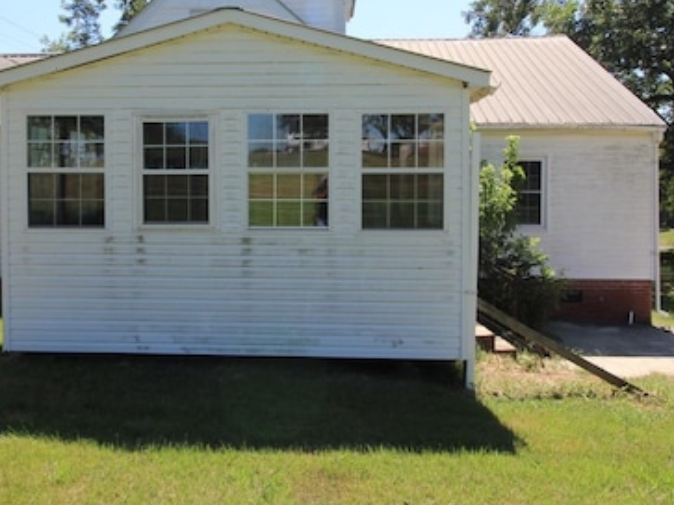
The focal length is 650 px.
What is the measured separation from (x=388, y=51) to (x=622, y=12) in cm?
1583

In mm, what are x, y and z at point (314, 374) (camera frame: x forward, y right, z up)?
(7587, -273, -1390)

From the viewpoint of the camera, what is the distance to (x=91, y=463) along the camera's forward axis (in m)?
4.70

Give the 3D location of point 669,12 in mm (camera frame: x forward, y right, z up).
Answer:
(19039, 9568, 6985)

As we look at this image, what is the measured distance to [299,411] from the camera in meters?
6.26

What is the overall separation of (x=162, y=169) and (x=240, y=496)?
14.0ft

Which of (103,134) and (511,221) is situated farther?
(511,221)

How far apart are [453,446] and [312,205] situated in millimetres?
3124

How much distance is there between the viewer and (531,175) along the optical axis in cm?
1254

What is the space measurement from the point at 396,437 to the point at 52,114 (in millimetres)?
5240

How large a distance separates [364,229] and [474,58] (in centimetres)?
950

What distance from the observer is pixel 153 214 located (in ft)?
24.5

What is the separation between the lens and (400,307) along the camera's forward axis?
24.5ft

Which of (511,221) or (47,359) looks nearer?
(47,359)

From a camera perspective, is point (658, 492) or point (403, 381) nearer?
point (658, 492)

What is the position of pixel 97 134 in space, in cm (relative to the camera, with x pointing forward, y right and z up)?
(738, -281, 138)

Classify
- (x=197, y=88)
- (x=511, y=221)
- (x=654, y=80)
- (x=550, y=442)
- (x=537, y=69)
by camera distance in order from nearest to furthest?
(x=550, y=442)
(x=197, y=88)
(x=511, y=221)
(x=537, y=69)
(x=654, y=80)

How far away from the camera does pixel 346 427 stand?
583 centimetres

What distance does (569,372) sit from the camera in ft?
28.1

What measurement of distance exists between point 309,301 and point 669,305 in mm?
11848

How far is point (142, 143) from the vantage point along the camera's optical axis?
736 cm

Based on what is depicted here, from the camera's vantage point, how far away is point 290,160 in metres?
7.38

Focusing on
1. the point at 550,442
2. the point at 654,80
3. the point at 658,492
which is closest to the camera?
the point at 658,492
